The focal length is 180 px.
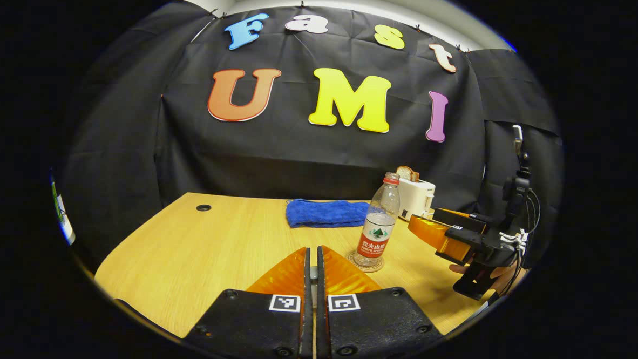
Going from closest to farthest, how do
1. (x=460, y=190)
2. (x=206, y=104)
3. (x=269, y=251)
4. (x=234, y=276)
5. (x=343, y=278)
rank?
(x=343, y=278)
(x=234, y=276)
(x=269, y=251)
(x=206, y=104)
(x=460, y=190)

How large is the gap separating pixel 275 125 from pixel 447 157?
0.820 metres

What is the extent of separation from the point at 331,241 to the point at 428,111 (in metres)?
0.762

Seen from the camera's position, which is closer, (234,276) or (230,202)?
(234,276)

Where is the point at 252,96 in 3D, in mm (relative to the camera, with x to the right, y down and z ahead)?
(-262, -372, 568)

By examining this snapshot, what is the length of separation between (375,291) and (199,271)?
302mm

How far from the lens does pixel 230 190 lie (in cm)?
61.6

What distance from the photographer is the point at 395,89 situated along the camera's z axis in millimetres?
611

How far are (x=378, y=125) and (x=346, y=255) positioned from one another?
0.562 meters

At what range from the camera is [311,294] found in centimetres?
7.5

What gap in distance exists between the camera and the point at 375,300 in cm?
5.9

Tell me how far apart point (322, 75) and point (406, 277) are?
80.3 centimetres

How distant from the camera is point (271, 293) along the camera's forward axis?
7.3 cm

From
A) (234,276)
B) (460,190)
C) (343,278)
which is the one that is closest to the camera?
(343,278)

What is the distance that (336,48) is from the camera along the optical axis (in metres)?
0.563

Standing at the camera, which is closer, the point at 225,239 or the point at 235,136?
the point at 225,239

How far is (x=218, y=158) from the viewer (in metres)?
0.574

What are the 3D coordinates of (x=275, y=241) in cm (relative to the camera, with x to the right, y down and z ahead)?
(-10.3, 16.5, 37.0)

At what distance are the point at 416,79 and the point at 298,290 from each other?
961 millimetres

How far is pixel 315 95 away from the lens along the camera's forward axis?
0.604 m

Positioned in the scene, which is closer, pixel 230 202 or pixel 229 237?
pixel 229 237

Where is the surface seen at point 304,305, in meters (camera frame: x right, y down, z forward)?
(-0.007, 0.070, 0.062)

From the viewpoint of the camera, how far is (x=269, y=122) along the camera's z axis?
23.24 inches
